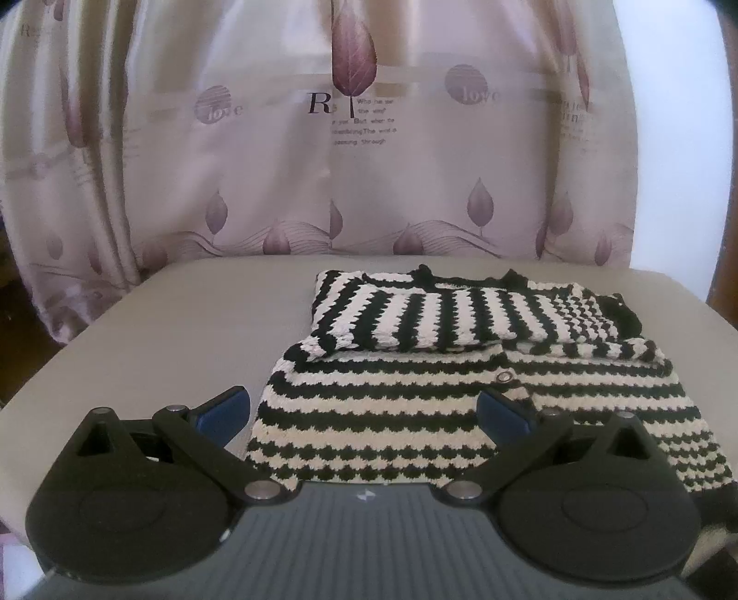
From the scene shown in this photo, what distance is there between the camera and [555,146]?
51.6 cm

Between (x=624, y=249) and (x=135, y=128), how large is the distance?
3.393ft

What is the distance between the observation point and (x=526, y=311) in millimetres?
399

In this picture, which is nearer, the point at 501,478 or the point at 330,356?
the point at 501,478

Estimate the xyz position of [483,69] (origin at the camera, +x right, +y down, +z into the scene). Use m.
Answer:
(0.210, -0.416, 0.472)

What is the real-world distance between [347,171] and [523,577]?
1.881 ft

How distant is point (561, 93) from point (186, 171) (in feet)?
2.342

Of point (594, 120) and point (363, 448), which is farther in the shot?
point (594, 120)

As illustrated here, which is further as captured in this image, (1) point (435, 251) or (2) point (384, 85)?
(1) point (435, 251)

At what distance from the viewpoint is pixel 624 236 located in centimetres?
58.7

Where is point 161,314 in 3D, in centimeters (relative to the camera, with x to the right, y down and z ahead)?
(-30.7, 1.1, 46.0)

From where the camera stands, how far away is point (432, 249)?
2.095ft

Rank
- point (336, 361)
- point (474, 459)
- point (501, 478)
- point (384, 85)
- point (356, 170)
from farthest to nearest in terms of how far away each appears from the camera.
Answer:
point (356, 170), point (384, 85), point (336, 361), point (474, 459), point (501, 478)

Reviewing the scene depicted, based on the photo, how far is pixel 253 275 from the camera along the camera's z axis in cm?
57.7

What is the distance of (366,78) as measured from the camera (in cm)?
43.9

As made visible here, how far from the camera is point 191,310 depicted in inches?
18.47

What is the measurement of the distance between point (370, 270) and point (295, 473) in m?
0.400

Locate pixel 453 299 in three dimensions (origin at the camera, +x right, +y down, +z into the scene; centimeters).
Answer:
(11.6, -0.9, 43.5)

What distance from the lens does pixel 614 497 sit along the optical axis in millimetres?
46

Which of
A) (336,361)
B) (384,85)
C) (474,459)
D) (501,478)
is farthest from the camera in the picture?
(384,85)

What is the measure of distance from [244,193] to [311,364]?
0.425 meters

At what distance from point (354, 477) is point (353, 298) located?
22.9 centimetres

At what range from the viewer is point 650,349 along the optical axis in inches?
11.94
